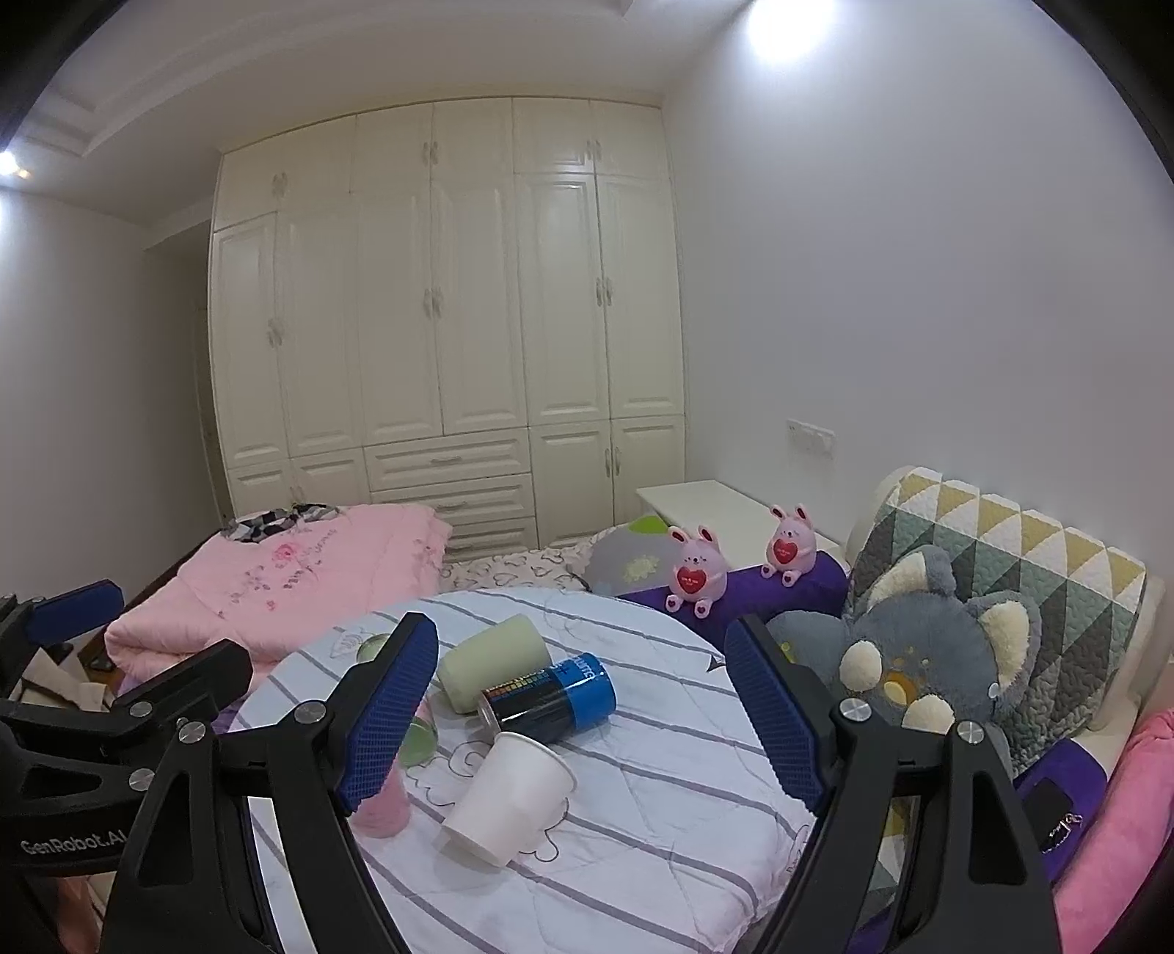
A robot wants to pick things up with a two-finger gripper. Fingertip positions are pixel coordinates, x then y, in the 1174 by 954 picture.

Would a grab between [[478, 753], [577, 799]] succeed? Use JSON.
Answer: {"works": true}

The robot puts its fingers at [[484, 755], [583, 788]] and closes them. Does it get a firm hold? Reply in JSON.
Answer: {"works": true}

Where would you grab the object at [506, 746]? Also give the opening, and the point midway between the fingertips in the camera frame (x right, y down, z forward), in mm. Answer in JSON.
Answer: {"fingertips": [[463, 786], [554, 827]], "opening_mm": 77, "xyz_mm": [-52, 212, 262]}

